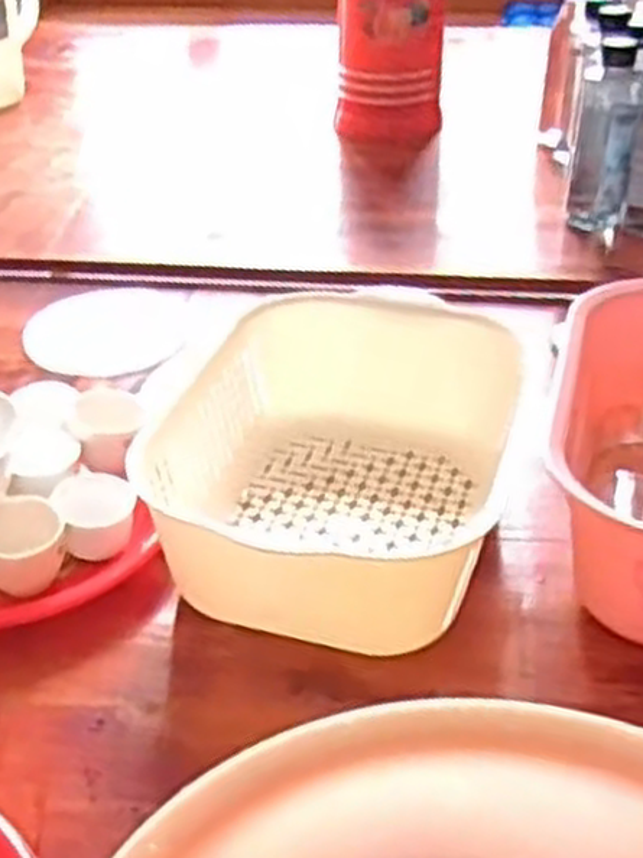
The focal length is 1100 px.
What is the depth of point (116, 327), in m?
0.986
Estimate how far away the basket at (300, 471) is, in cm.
74.7
